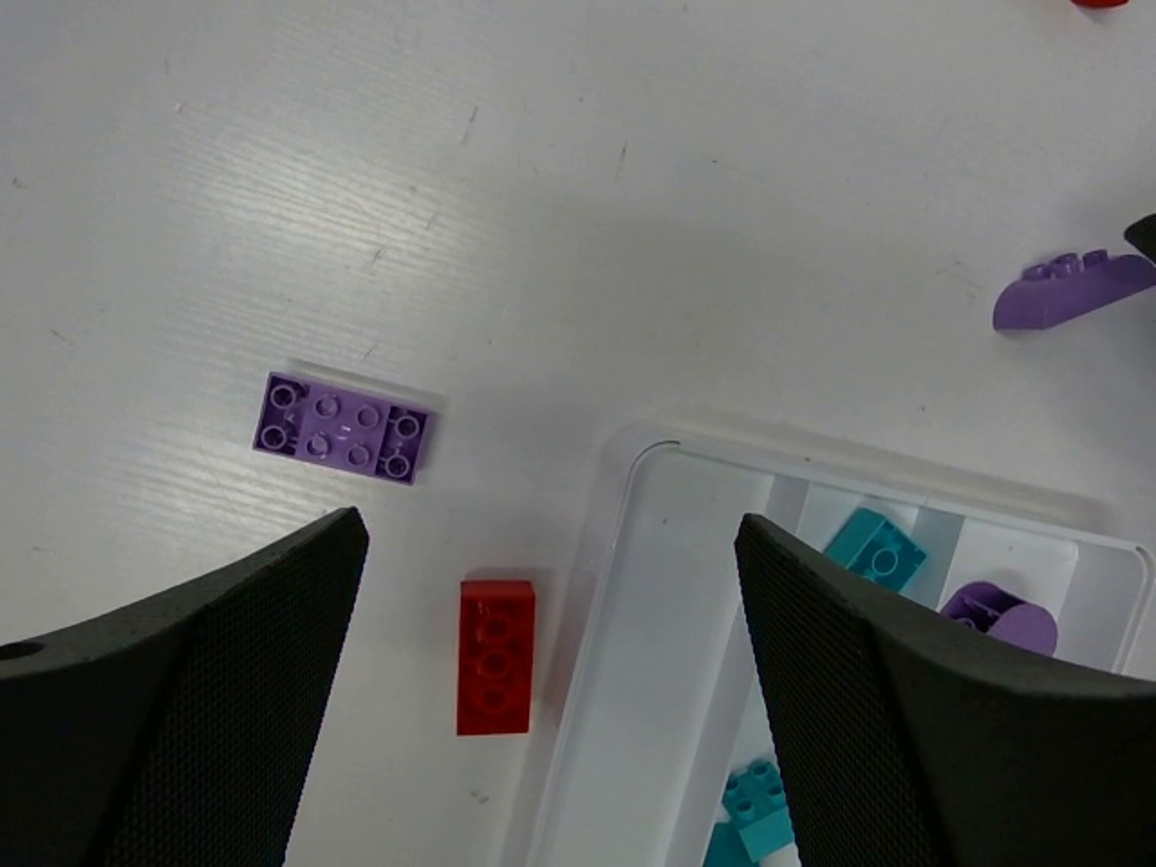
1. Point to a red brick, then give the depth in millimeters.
(495, 656), 304 mm
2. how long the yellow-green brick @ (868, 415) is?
This photo doesn't show any yellow-green brick.
